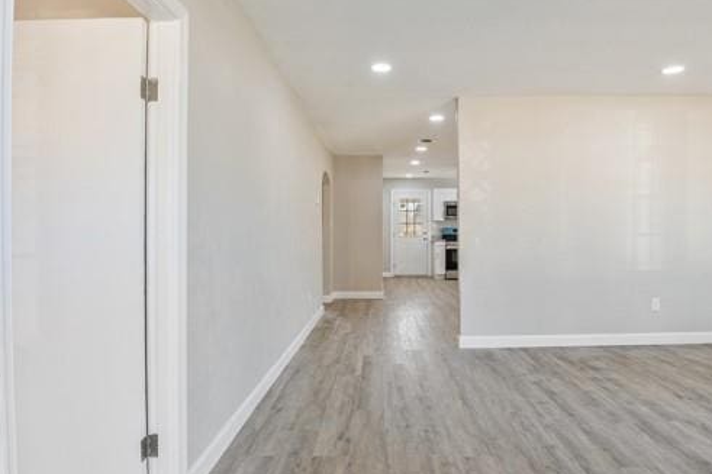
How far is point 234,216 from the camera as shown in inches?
104

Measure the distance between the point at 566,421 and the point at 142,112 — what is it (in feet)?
9.41

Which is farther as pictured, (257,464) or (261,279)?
(261,279)

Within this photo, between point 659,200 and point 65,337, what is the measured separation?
5.09 meters

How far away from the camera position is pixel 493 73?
3825 millimetres

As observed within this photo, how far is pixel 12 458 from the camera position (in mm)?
1017

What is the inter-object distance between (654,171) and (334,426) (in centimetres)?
409

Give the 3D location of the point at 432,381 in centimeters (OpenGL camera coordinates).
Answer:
(61, -115, -352)

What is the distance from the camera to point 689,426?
8.55ft

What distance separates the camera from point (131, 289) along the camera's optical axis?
1.86m

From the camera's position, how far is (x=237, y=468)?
7.39ft

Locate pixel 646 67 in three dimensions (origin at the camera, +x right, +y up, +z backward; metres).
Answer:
(2.45, 1.43, -3.68)

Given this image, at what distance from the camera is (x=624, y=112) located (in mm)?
4485

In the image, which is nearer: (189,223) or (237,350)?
(189,223)

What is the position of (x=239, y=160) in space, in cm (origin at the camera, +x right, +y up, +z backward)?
(-69, 46, -274)

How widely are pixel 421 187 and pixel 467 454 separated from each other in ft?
30.1

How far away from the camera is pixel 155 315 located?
1.88 m

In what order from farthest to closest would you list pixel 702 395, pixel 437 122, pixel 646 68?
pixel 437 122 → pixel 646 68 → pixel 702 395

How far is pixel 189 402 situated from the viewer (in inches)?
78.9

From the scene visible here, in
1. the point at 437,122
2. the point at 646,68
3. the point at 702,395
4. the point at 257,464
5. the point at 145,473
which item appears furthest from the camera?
the point at 437,122

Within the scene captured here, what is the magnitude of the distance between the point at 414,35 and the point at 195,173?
189cm

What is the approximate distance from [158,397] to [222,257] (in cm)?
79

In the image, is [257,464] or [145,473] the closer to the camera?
[145,473]
